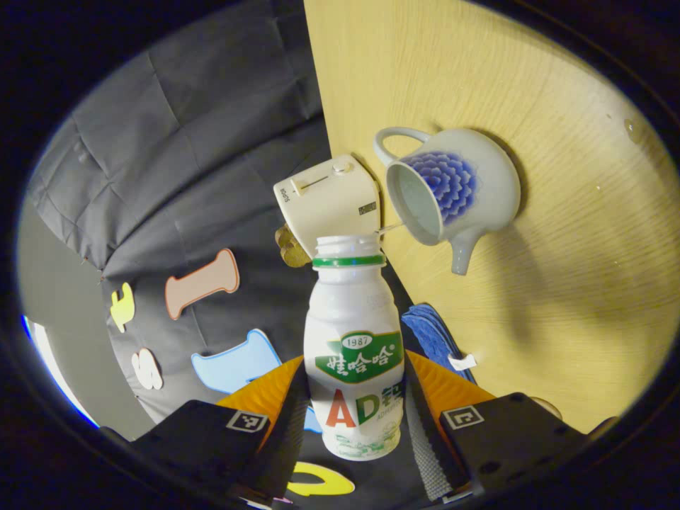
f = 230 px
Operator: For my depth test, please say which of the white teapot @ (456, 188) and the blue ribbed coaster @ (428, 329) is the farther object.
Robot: The blue ribbed coaster
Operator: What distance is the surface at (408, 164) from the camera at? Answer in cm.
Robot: 10.7 cm
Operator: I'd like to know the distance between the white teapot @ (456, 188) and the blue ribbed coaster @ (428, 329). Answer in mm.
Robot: 382 mm
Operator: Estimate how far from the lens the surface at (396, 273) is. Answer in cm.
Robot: 54.9 cm
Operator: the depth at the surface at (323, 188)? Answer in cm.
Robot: 35.8 cm
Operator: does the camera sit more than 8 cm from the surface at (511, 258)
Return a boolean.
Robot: True
